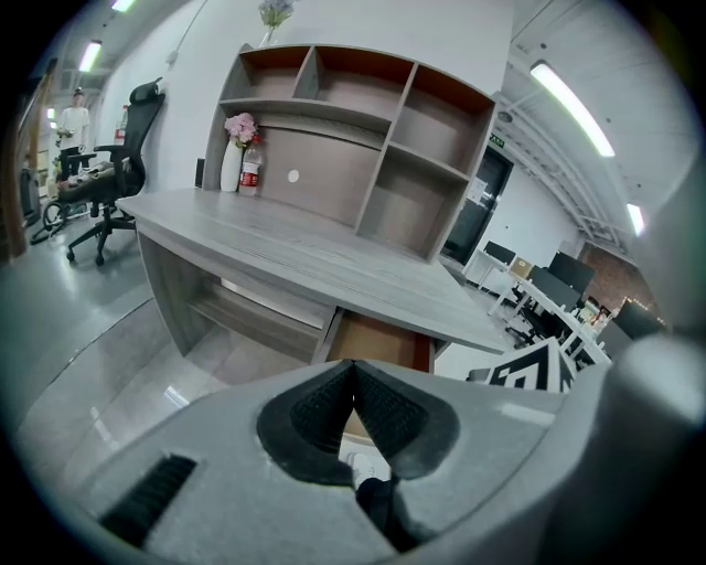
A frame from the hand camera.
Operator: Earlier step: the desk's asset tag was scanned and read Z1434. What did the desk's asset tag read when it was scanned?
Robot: The desk's asset tag read Z1434.
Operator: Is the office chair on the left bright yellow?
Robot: No, it is black.
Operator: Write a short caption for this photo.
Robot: Gripper facing a grey desk with shelves
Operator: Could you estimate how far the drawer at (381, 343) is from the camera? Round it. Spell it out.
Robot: Thirty-two centimetres.
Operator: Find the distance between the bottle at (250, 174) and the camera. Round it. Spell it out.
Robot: Fifty-one centimetres.
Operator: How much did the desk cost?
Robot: Can't tell from the photo.
